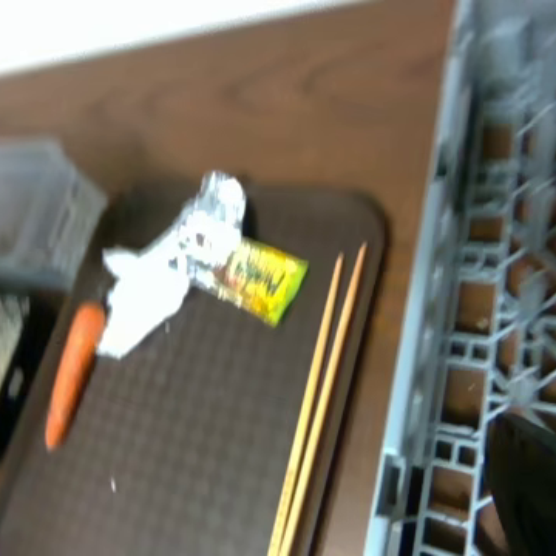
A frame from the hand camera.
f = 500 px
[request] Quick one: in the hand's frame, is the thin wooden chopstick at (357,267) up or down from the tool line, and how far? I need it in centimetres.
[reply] It's 8.8 cm down in the gripper's frame.
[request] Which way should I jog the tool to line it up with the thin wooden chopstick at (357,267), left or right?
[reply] For the thin wooden chopstick at (357,267), it's right.
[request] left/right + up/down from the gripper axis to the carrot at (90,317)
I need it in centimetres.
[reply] The gripper should go 13.7 cm left and 16.4 cm down.
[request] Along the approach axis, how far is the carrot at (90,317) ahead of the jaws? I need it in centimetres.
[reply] Something like 34.5 cm.
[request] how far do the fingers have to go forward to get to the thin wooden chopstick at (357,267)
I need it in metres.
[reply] That'd be 0.292 m.
